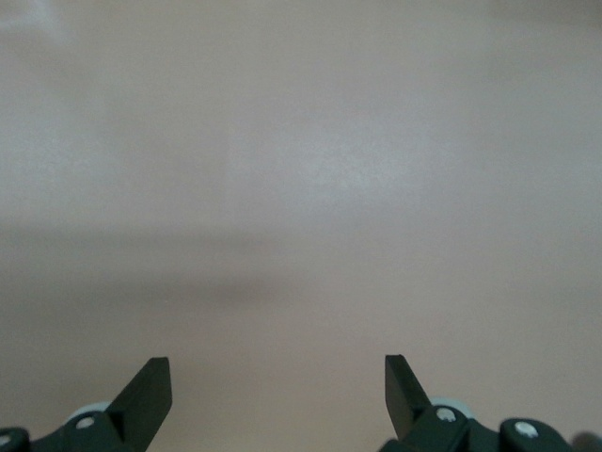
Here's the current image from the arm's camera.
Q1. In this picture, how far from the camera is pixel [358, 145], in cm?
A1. 61.6 cm

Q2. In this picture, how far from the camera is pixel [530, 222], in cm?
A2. 63.6 cm

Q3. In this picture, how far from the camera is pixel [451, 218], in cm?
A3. 63.0 cm

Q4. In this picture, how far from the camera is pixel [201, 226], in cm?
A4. 61.7 cm

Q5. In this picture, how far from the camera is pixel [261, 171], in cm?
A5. 61.3 cm

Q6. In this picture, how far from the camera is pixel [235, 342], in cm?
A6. 63.4 cm

